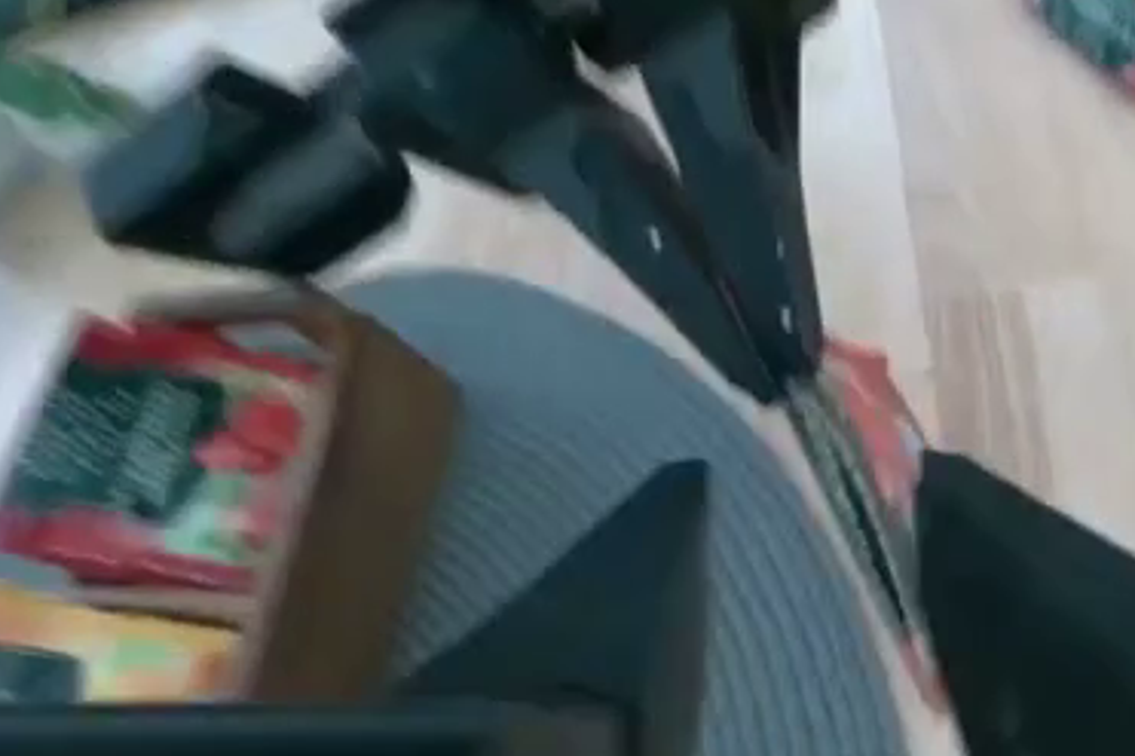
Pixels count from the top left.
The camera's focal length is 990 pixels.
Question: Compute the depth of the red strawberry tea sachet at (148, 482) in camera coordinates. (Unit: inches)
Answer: Approx. 10.0 inches.

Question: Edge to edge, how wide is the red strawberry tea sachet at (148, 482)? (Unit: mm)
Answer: Approx. 72 millimeters.

